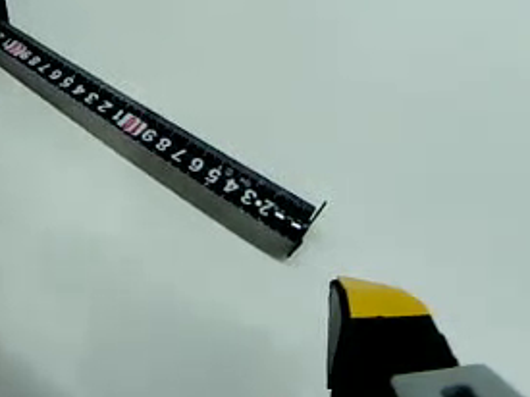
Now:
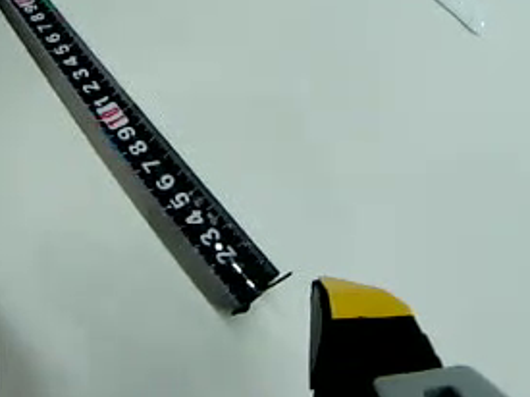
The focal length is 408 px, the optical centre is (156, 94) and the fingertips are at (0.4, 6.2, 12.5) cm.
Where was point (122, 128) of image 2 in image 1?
[144, 132]
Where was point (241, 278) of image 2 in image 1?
[286, 222]
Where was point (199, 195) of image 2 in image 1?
[227, 166]
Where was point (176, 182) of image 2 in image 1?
[205, 162]
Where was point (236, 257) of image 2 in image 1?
[275, 207]
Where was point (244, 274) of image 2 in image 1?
[288, 218]
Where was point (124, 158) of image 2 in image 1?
[156, 156]
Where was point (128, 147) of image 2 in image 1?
[155, 146]
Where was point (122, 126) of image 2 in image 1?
[143, 130]
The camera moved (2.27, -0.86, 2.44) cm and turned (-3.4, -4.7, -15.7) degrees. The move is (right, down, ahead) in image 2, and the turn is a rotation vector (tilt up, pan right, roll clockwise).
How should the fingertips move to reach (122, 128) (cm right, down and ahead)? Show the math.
Match in image 1: (144, 132)
Lens distortion: small
Without the rotation = (144, 132) rotated by (3.4, 4.7, 15.7) degrees = (171, 108)
Disparity in x = 171 - 122 = 49 px
Pixels from centre = 171 - 156 = 15 px
Depth = (focal length × move right - pixels from centre × move ahead) / disparity = (408 × 2.27 - 15 × 2.44) / 49 = (926.16 - 36.6) / 49 = 889.56 / 49 = 18.2 cm
Right of the camera = (x - centre x) × depth / focal length = (122 - 156) × 18.2 / 408 = -1.5 cm
Down from the camera = (y - centre y) × depth / focal length = (128 - 94) × 18.2 / 408 = 1.5 cm
Offset = (right, down, depth) - fingertips = (-1.5, 1.5, 18.2) - (0.4, 6.2, 12.5) = (-1.9, -4.7, 5.7) cm
Between the fingers? no
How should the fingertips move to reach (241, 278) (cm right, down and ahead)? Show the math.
Match in image 1: (286, 222)
Lens distortion: too large to triangulate
Depth by eye ≈ 14.5 cm
Right of the camera ≈ 3.3 cm
Down from the camera ≈ 7.2 cm
Offset = (right, down, depth) - fingertips = (3.3, 7.2, 14.5) - (0.4, 6.2, 12.5) = (2.9, 1.0, 2.0) cm
Between the fingers? no
